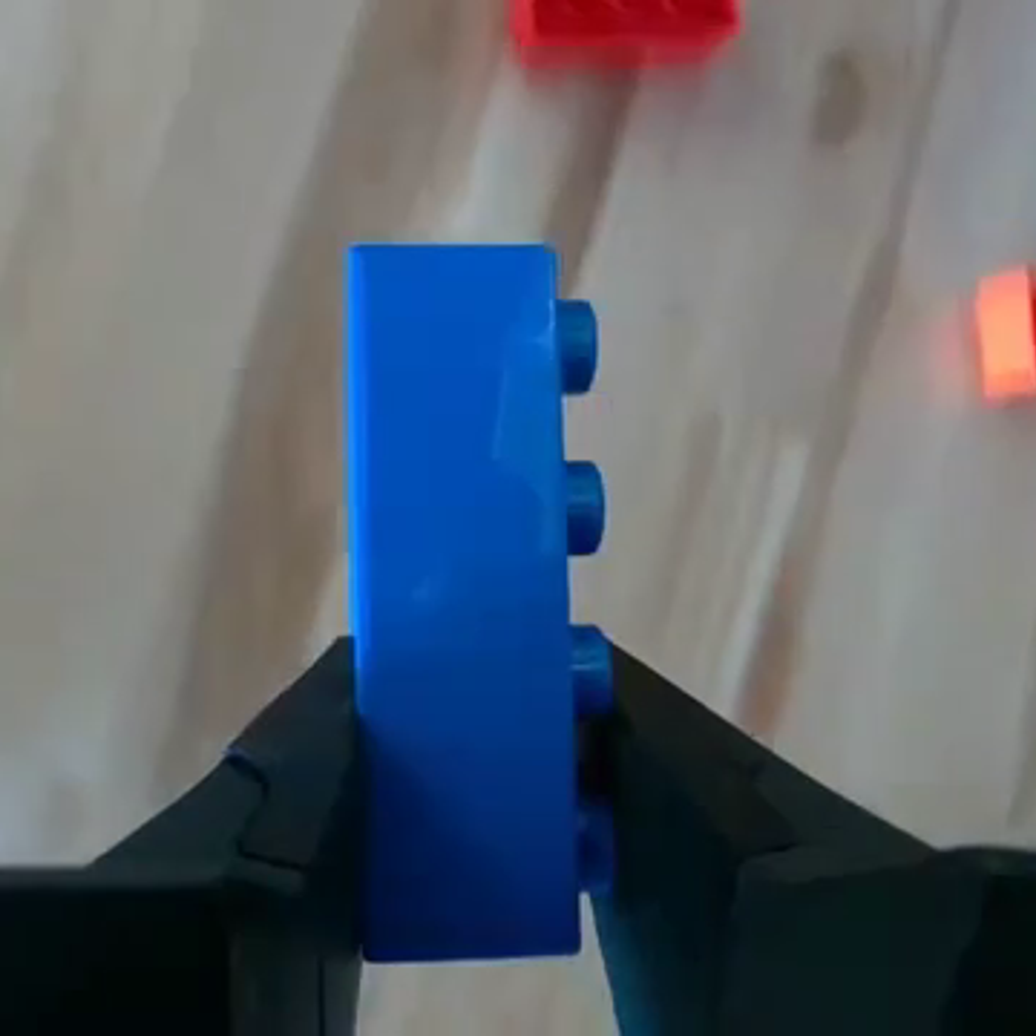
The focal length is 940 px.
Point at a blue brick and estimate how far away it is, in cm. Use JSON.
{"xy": [459, 718], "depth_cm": 8.3}
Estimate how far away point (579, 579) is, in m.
0.289
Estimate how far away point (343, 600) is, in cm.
28.4
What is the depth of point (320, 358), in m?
0.276
